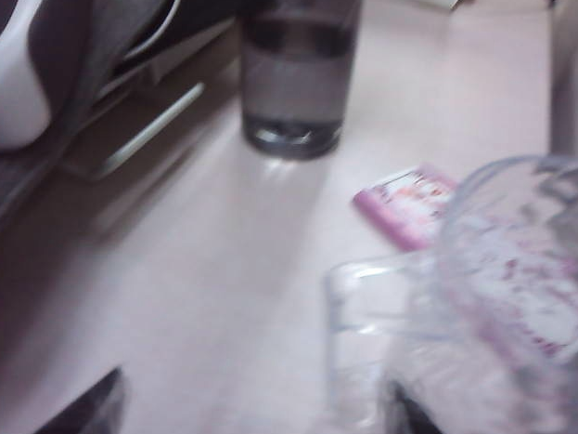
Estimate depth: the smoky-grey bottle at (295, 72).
approximately 23.6 centimetres
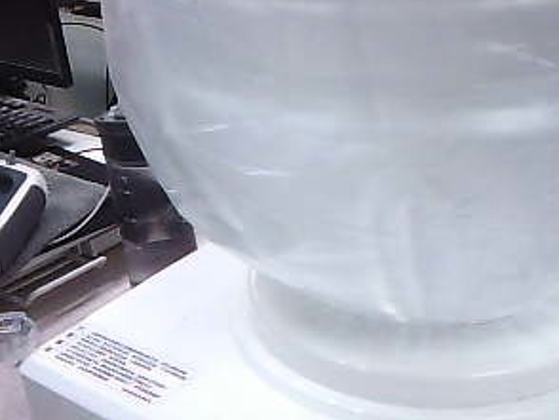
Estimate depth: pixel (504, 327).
approximately 37.1 centimetres
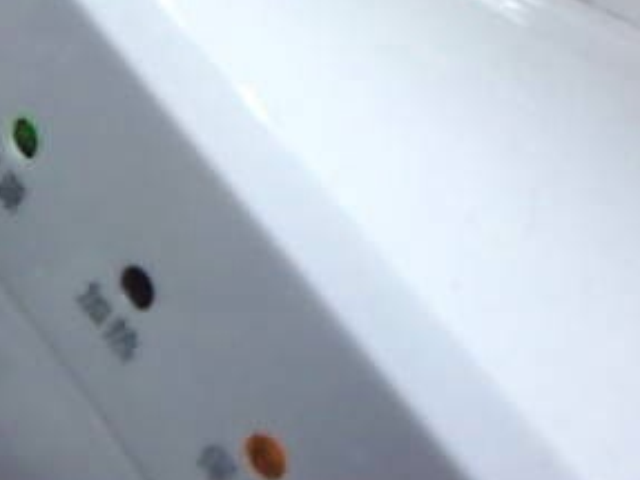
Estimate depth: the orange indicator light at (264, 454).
approximately 11.2 centimetres
